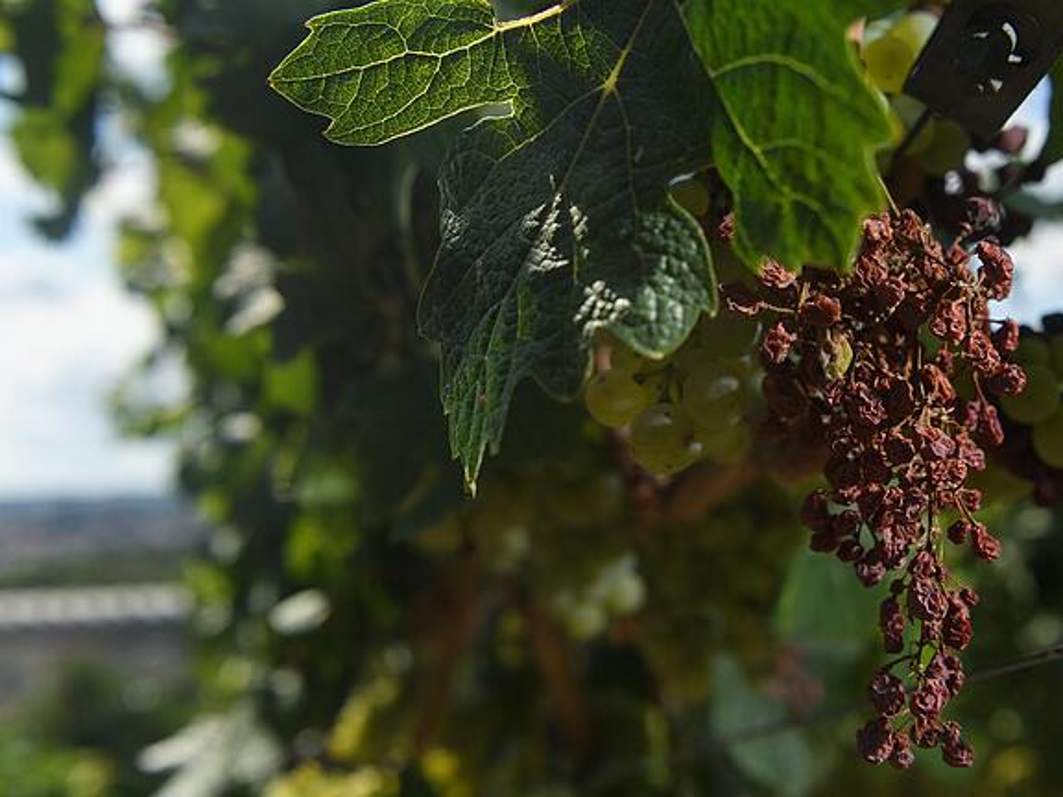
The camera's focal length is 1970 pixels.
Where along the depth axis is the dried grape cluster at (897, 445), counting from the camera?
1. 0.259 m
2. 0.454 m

2

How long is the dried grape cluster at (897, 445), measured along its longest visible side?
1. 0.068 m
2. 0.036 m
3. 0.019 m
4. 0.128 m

4

